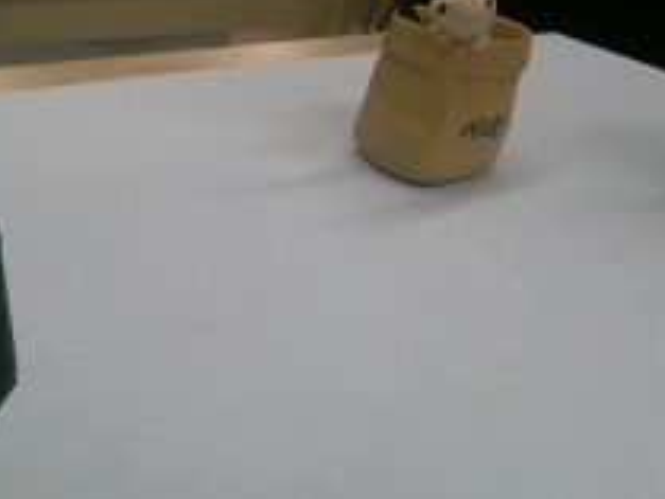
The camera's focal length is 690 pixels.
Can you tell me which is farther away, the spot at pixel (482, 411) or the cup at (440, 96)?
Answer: The cup at (440, 96) lies farther out.
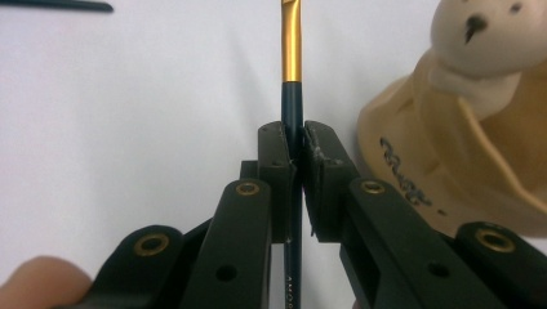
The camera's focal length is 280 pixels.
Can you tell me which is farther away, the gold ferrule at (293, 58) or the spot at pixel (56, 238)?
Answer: The spot at pixel (56, 238) lies farther out.
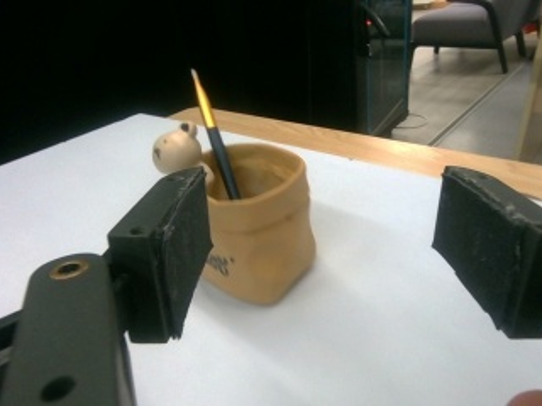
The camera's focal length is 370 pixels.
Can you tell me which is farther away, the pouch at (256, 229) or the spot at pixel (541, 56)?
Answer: The spot at pixel (541, 56) lies farther out.
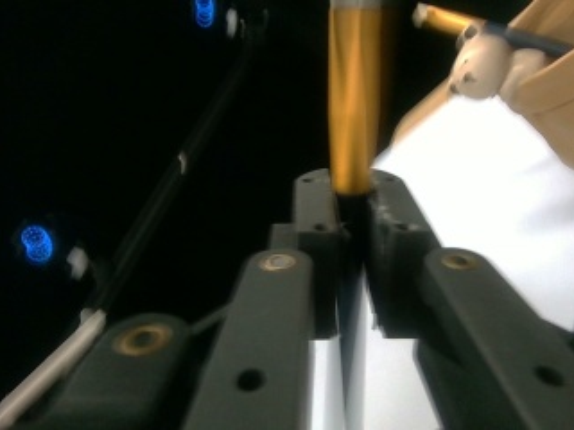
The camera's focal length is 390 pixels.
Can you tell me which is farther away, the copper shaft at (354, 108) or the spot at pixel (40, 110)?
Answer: The spot at pixel (40, 110) lies farther out.
